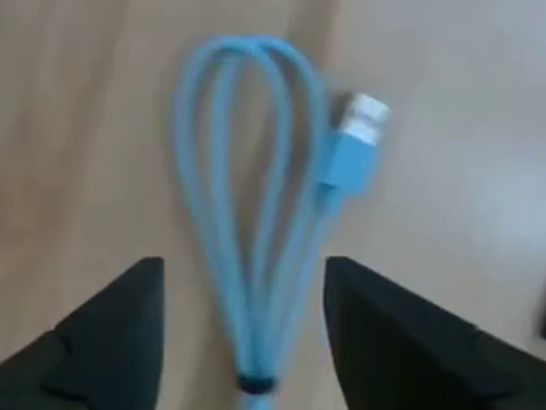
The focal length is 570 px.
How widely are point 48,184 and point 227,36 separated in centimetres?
6.1

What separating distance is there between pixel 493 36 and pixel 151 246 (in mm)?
121

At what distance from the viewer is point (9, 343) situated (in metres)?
0.149

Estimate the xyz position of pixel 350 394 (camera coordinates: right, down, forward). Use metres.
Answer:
(0.012, 0.031, 0.097)

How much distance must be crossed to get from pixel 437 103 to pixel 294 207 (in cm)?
5.5

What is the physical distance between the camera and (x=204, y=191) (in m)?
0.159

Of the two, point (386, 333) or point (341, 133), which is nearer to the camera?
point (386, 333)

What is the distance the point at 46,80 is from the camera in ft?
0.450

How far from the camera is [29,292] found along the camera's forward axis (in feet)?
0.485

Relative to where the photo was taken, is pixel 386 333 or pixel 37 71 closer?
pixel 386 333

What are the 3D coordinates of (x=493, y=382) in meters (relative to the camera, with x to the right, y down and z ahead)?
(0.023, 0.019, 0.065)

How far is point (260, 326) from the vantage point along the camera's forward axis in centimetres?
17.2

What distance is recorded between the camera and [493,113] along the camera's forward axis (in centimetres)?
18.9

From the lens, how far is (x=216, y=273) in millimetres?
166

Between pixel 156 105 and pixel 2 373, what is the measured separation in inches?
3.91

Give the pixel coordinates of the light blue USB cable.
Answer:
[250,200]

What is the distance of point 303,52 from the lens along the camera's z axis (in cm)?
16.0

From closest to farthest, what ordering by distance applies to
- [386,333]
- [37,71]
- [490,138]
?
[386,333] → [37,71] → [490,138]
